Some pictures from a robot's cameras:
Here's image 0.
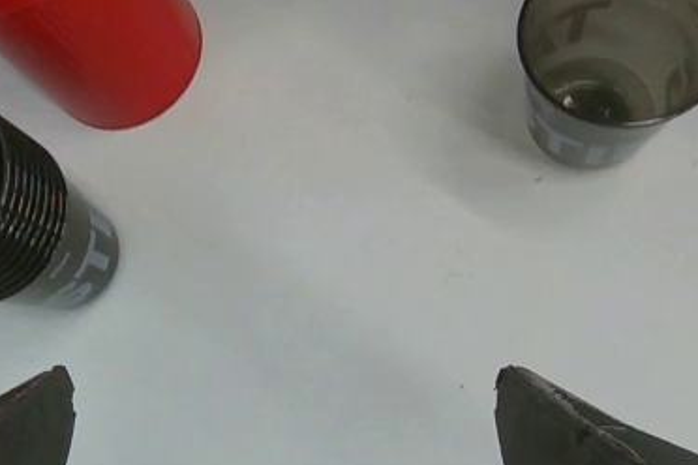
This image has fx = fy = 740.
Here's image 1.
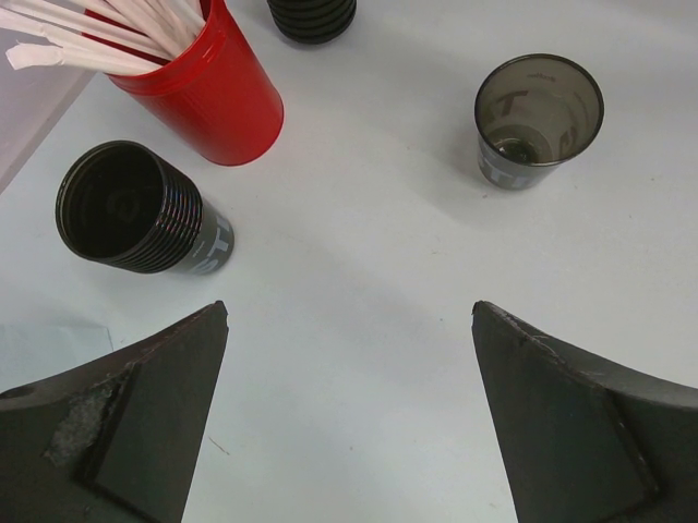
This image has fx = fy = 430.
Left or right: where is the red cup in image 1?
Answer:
left
